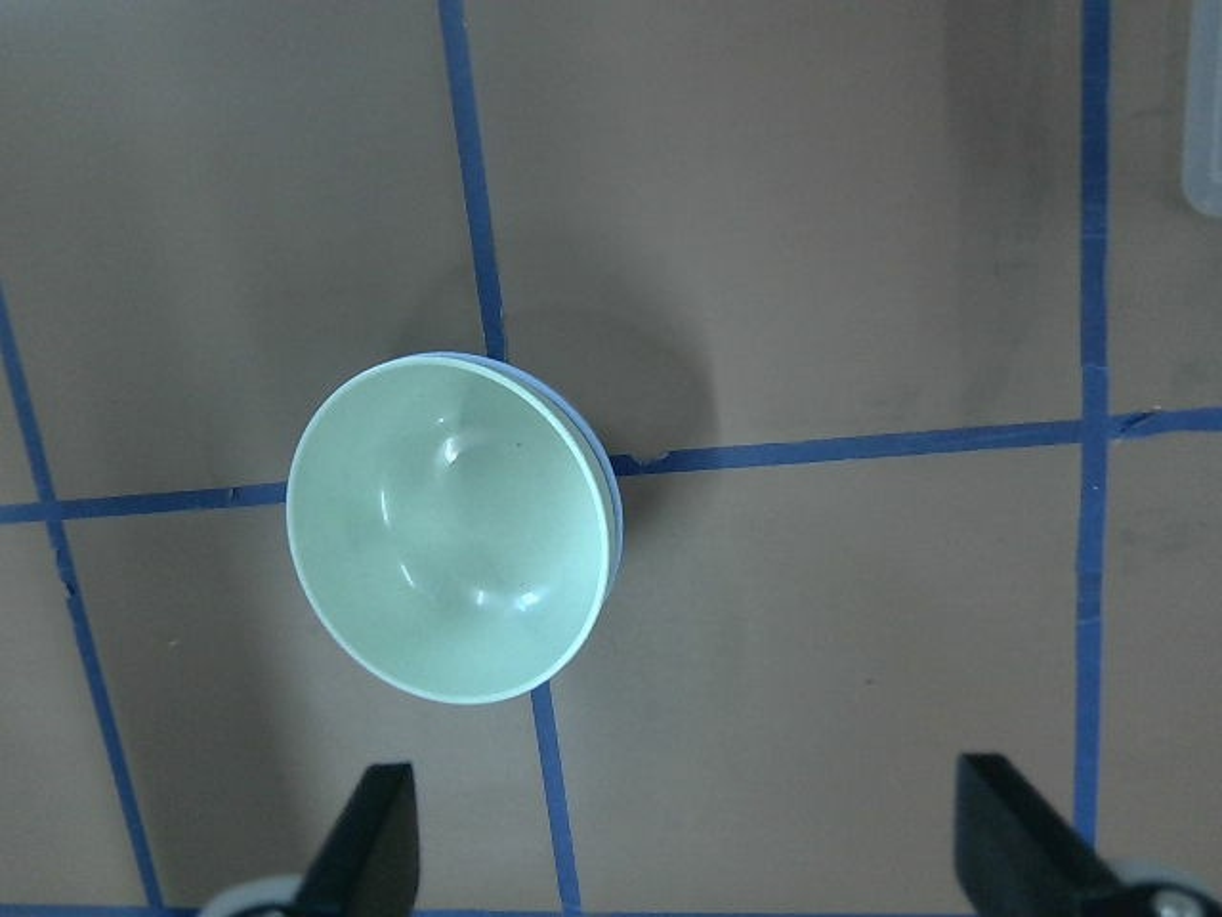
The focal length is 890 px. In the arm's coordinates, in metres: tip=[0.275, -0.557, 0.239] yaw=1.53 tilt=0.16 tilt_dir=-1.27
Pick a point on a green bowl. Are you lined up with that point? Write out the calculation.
Green bowl: pixel (455, 516)
Going straight down, the gripper lands at: (721, 501)
Error right in the picture ≈ -0.120 m
Error up in the picture ≈ -0.006 m
Picture right, in the arm's axes = (cos(yaw), sin(yaw)) = (cos(1.53), sin(1.53)) = (0.041, 0.999)
Picture up, in the arm's axes = (-sin(yaw), cos(yaw)) = (-0.999, 0.041)
Move = error right × picture right + error up × picture up = -0.120 × (0.041, 0.999) + (-0.006) × (-0.999, 0.041) = (0.001, -0.120) m
New position = tip + move = (0.275, -0.557) + (0.001, -0.120) = (0.276, -0.677) m
Distance to move = √(0.001² + (-0.120)²) = 0.120 m
Lined up (within 0.02 m)? 0.120 ≥ 0.02, so no
